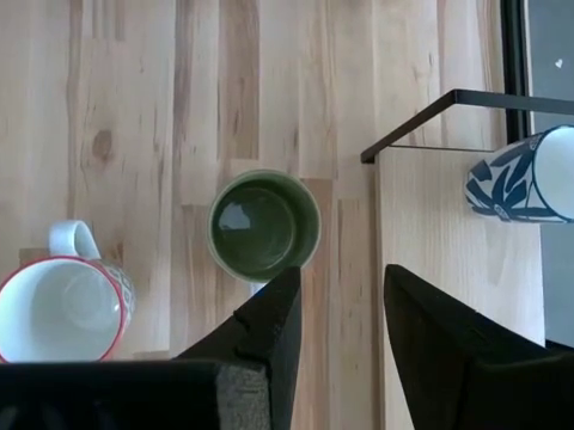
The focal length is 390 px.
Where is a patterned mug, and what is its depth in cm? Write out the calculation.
Position in the image: (539, 183)
Edge pixels: (523, 140), (552, 221)
Size in pixels = sqrt((552 - 523)**2 + (221 - 140)**2) = 86 px
Physical size ~ 7.5 cm
Distance from the camera = focal length * physical size / size in pixels = 390 * 7.5 / 86 = 34.0 cm
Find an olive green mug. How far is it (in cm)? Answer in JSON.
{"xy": [263, 225], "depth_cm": 40.4}
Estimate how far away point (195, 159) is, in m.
0.40
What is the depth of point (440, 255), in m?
0.41
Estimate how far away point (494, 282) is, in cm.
42.5
